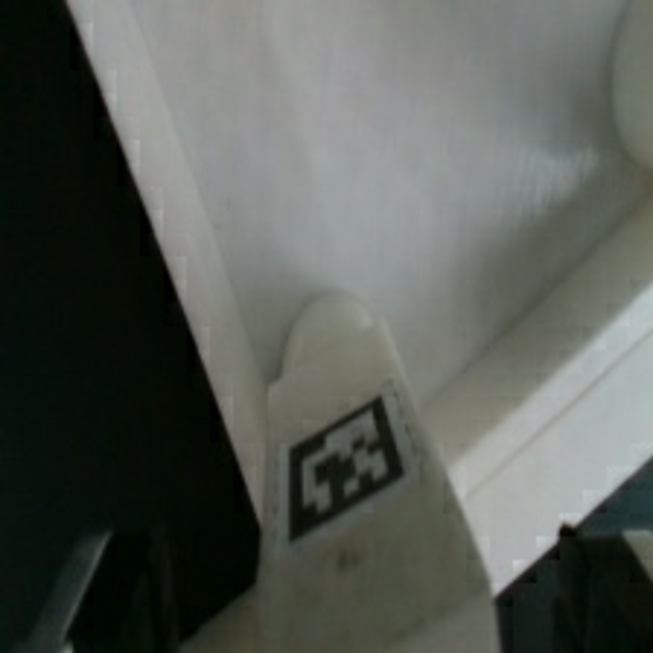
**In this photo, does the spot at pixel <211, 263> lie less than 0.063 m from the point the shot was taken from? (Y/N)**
N

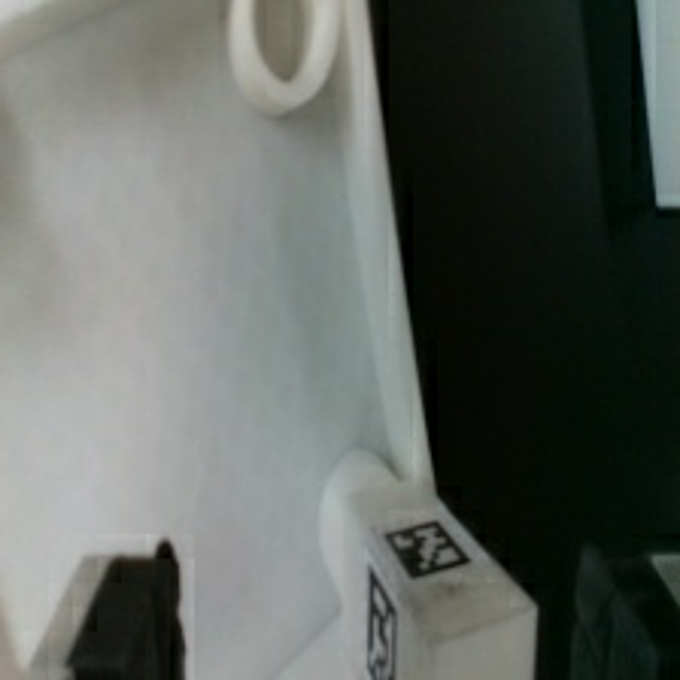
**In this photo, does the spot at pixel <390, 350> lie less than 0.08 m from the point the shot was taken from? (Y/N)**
N

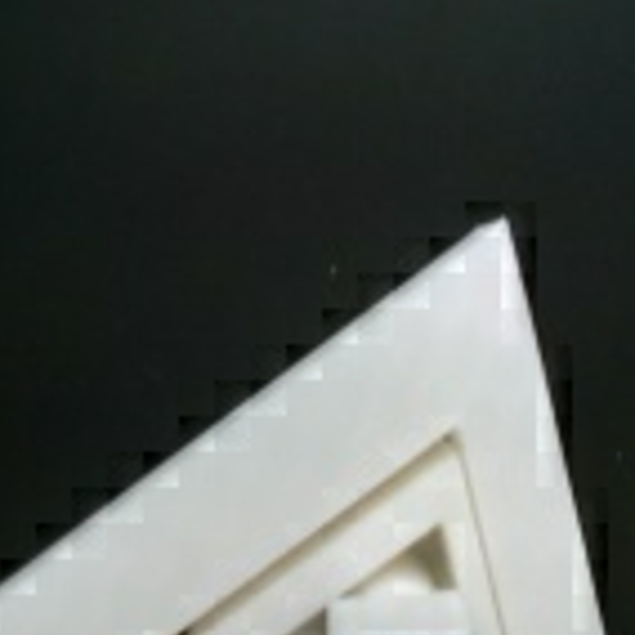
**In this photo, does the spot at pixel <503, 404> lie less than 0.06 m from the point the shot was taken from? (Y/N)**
N

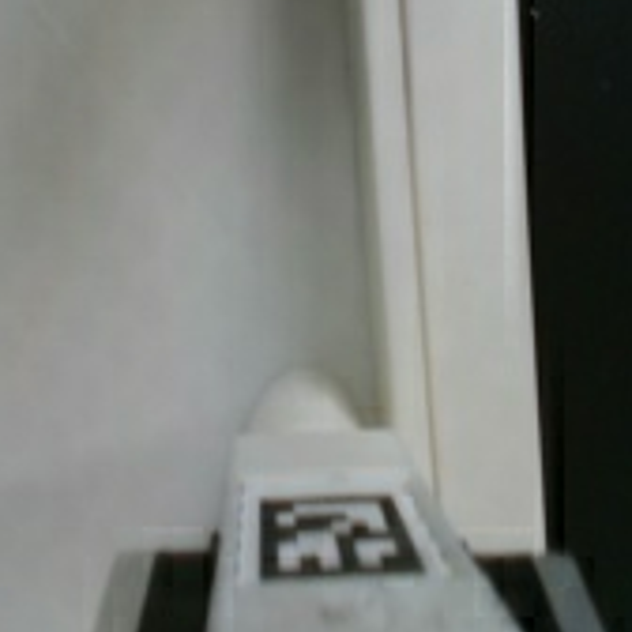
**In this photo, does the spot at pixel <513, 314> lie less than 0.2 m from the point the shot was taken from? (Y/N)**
Y

